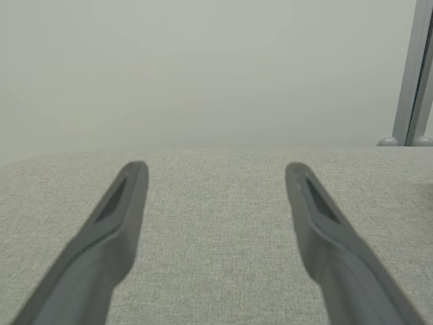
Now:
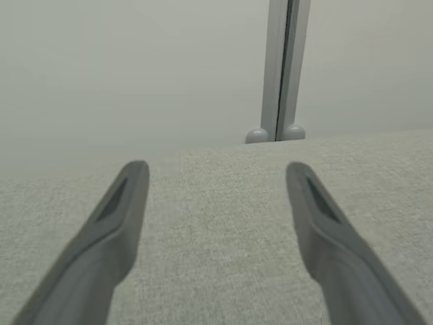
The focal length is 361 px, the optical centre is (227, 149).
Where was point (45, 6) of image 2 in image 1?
[235, 34]
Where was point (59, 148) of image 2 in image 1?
[228, 139]
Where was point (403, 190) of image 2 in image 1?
out of view
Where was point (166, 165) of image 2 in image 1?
[337, 153]
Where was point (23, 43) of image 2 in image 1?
[215, 61]
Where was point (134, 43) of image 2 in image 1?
[295, 62]
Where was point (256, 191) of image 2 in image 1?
[405, 173]
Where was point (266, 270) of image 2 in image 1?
[415, 213]
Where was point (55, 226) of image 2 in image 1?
[279, 178]
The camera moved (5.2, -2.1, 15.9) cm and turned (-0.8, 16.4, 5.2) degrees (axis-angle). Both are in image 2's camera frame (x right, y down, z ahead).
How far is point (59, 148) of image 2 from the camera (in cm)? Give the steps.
Same point in image 1: (228, 139)
Lens distortion: small
Without the rotation = (228, 139) rotated by (0.8, -16.4, -5.2) degrees = (121, 138)
Shift in x = 121 - 59 = 62 px
Pixels from centre = 121 - 227 = -106 px
Depth = (focal length · move right - pixels from centre · move ahead) / shift = (361 · 5.2 - (-106) · 15.9) / 62 = (1877.2 - (-1685.4)) / 62 = 3562.6 / 62 = 57.5 cm
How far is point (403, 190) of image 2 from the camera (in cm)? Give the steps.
Same point in image 1: out of view, so can't triangulate
Depth by eye ≈ 24.3 cm
